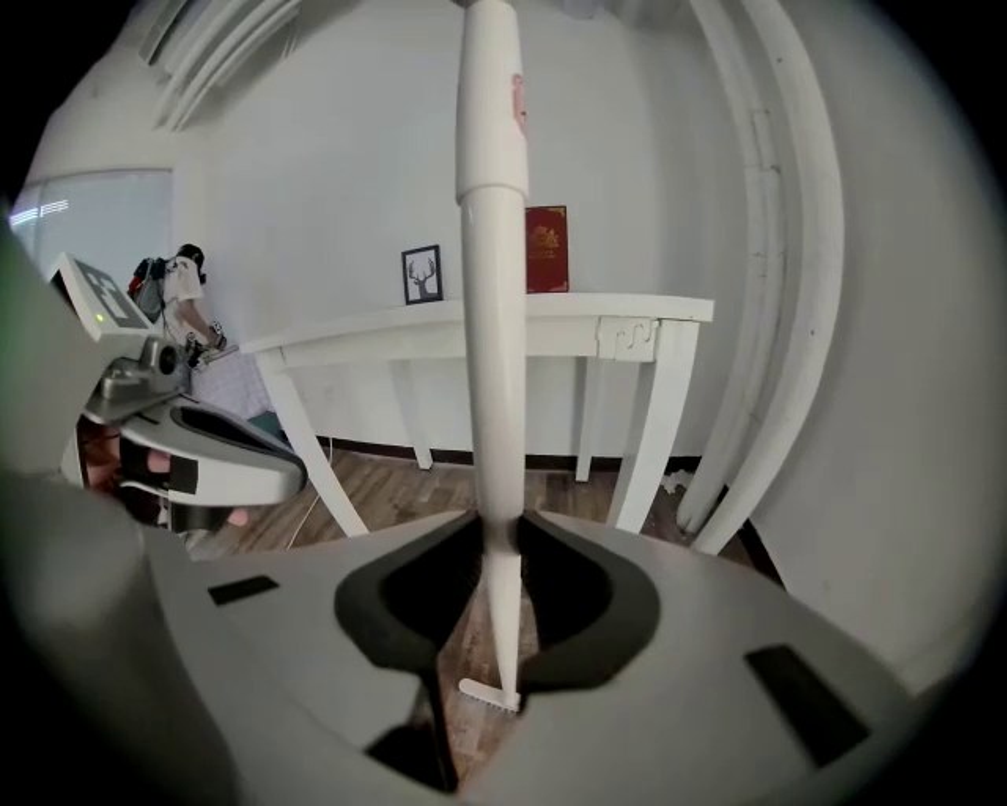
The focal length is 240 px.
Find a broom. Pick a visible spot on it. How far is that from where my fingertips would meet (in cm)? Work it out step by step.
Where the fingertips would meet: pixel (489, 510), depth ≈ 10.7 cm
Broom: pixel (488, 317), depth ≈ 7.9 cm
Ahead = object depth − fingertip depth = 7.9 − 10.7 = -2.8 cm
Right of the fingertips ≈ 0.1 cm
Down from the fingertips ≈ -8.1 cm
Straight-line distance = √(ahead² + right² + down²) = √((-2.8)² + 0.1² + (-8.1)²) = 8.6 cm
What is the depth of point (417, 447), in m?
1.06
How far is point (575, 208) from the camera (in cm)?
61.9
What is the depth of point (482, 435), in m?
0.09
